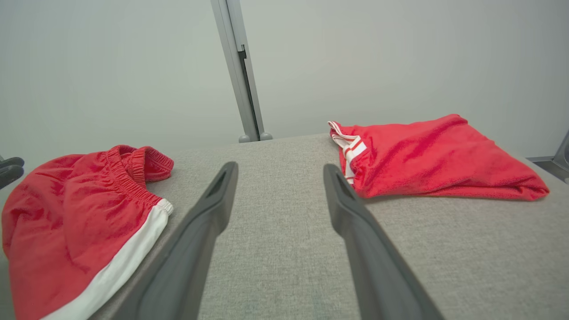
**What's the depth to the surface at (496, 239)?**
7.0in

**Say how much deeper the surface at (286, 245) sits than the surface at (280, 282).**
1.1in

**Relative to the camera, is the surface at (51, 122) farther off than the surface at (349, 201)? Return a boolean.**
true

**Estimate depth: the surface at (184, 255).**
2.4in

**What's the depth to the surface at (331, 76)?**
24.0in

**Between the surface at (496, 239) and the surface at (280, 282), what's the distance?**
7.3in

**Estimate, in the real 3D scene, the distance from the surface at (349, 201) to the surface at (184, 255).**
2.3in

